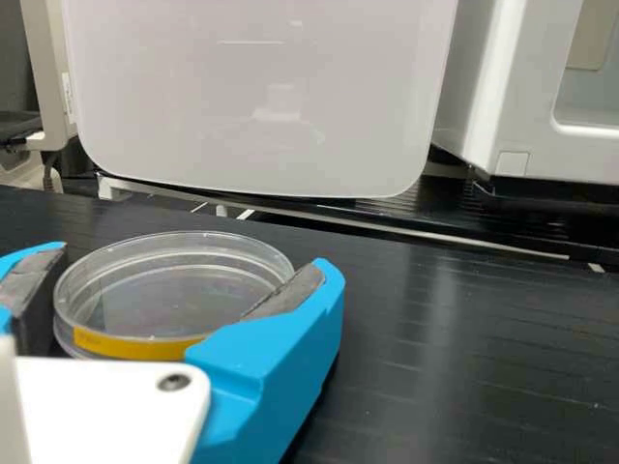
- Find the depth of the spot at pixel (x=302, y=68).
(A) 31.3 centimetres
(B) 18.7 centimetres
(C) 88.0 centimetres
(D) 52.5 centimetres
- A
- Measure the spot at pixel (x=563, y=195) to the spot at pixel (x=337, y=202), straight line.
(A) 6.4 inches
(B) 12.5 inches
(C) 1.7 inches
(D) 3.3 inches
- A
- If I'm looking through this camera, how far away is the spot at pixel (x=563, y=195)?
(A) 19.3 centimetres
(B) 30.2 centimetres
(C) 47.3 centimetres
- B
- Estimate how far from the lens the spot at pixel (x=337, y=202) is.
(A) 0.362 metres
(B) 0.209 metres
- A
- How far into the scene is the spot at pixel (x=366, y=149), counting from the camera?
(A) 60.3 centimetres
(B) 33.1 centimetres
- B
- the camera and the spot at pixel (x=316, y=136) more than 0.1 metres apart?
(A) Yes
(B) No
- A
